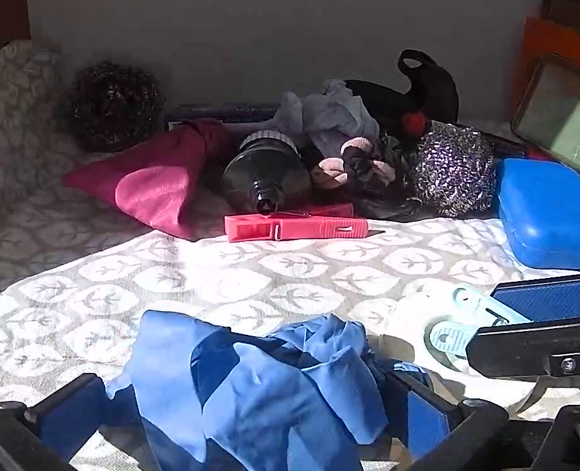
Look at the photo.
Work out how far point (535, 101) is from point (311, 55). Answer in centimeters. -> 17.1 cm.
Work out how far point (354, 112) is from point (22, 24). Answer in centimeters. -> 25.0 cm.
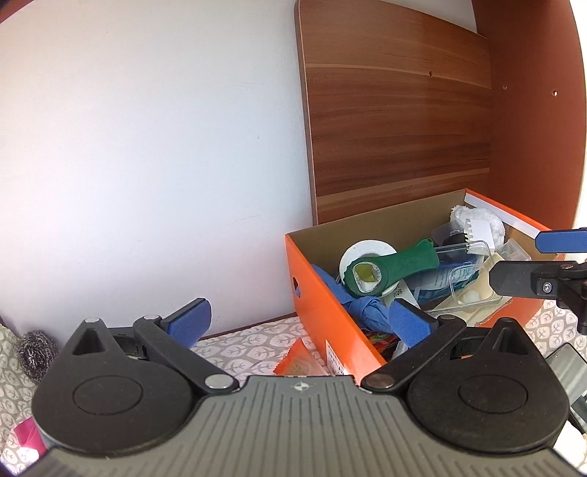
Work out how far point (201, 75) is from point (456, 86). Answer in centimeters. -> 31.6 cm.
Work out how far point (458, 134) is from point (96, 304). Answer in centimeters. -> 49.6 cm.
